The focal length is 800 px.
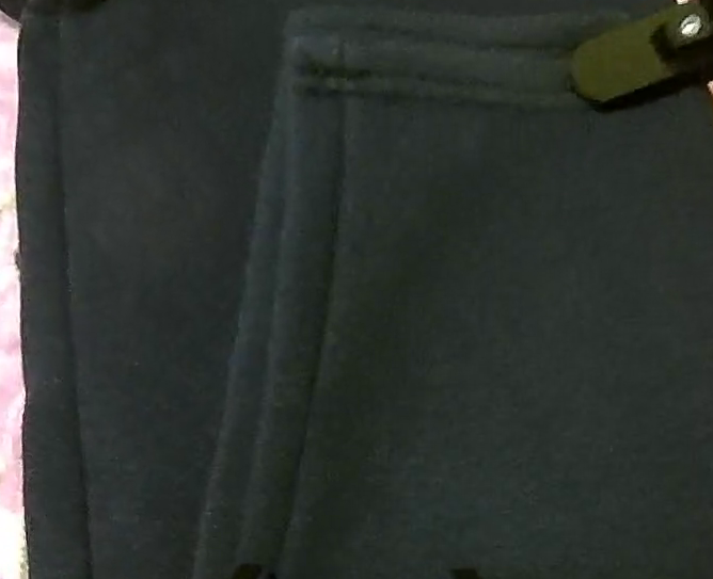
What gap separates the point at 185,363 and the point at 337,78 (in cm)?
8.7

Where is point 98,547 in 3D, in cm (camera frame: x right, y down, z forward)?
(-5.8, 5.7, 16.8)

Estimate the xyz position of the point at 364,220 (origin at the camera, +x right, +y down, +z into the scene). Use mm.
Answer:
(2, -17, 194)

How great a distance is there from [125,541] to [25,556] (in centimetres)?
3.2

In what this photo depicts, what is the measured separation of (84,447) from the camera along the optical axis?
18.0 centimetres

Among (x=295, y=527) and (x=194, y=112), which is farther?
(x=194, y=112)

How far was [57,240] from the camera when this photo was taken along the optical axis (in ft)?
0.68

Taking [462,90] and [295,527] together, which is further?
[462,90]

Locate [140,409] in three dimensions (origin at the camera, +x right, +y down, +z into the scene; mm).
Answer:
(-50, 27, 179)

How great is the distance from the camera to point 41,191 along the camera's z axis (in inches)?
8.37

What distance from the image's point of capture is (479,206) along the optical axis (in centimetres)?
19.6

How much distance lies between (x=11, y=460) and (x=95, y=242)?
60mm

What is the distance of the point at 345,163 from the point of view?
0.20m

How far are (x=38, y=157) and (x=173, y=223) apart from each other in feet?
0.17

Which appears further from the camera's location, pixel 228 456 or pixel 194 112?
pixel 194 112

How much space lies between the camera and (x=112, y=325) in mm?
191

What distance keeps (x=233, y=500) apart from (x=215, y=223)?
71mm

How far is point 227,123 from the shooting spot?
211 millimetres

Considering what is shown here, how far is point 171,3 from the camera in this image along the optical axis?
0.760 feet

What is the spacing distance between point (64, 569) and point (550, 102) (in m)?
0.17

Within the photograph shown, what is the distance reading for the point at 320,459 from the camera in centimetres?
16.7
